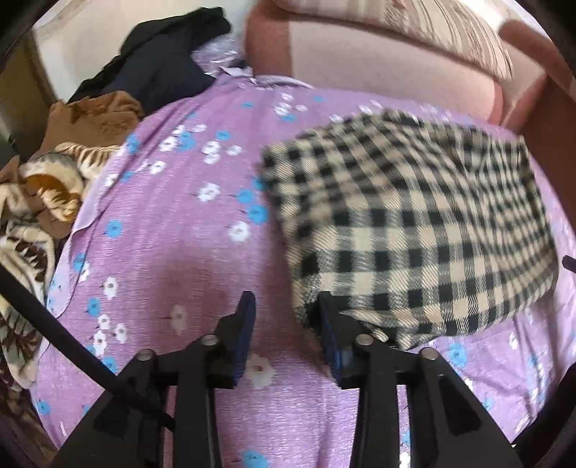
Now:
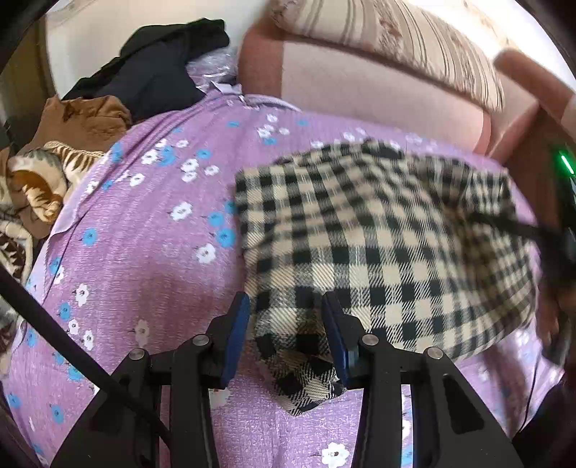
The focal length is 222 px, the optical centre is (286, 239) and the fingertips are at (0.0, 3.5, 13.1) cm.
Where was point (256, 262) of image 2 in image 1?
[296, 229]
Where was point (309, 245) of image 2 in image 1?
[347, 210]
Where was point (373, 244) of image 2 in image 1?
[408, 206]
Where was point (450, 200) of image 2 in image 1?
[473, 167]
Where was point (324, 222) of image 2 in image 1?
[358, 187]
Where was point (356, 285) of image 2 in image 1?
[394, 248]
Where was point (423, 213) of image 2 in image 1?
[450, 178]
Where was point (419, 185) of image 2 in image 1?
[443, 152]
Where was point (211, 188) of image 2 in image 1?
[236, 168]
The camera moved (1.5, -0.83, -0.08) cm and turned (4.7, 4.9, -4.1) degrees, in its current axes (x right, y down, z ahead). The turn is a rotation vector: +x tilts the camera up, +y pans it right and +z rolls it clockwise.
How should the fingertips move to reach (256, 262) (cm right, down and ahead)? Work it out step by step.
Match in image 1: (296, 229)
Lens distortion: small
Corrected for the turn = (296, 229) rotated by (-4.7, -4.9, 4.1) degrees = (277, 247)
Shift in x = 277 - 256 = 21 px
Pixels from centre = 277 - 286 = -9 px
Depth = (focal length * move right - pixels from centre * move ahead) / shift = (222 * 1.5 - (-9) * (-0.08)) / 21 = (333 - 0.72) / 21 = 332.28 / 21 = 15.8 cm
Right of the camera = (x - centre x) * depth / focal length = (256 - 286) * 15.8 / 222 = -2.1 cm
Down from the camera = (y - centre y) * depth / focal length = (262 - 239) * 15.8 / 222 = 1.6 cm
From the fingertips = (right, down, depth) - fingertips = (-2.1, 1.6, 15.8) - (0.0, 3.5, 13.1) = (-2.1, -1.9, 2.7) cm
Between the fingers? no
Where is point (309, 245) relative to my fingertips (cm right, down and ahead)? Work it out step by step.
Match in image 1: (347, 210)
Lens distortion: too large to triangulate
Depth by eye: about 15.5 cm
Right of the camera = (x - centre x) * depth / focal length = (309 - 286) * 15.5 / 222 = 1.6 cm
Down from the camera = (y - centre y) * depth / focal length = (245 - 239) * 15.5 / 222 = 0.4 cm
From the fingertips = (right, down, depth) - fingertips = (1.6, 0.4, 15.5) - (0.0, 3.5, 13.1) = (1.6, -3.1, 2.4) cm
Between the fingers? no
